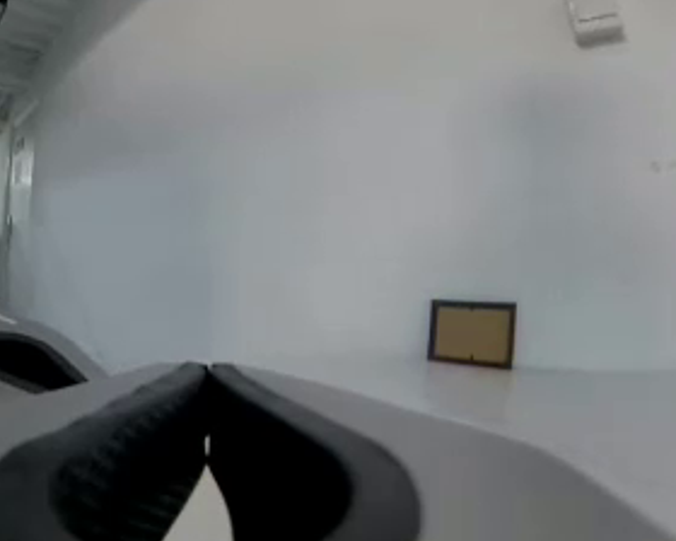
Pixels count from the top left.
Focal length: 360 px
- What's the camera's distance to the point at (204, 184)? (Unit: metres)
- 1.074 metres
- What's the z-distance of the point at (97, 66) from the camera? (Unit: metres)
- 1.478 metres
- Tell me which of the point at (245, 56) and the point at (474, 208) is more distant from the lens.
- the point at (245, 56)
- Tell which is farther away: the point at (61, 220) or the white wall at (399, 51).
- the point at (61, 220)
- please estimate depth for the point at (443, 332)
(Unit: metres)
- 0.743 metres
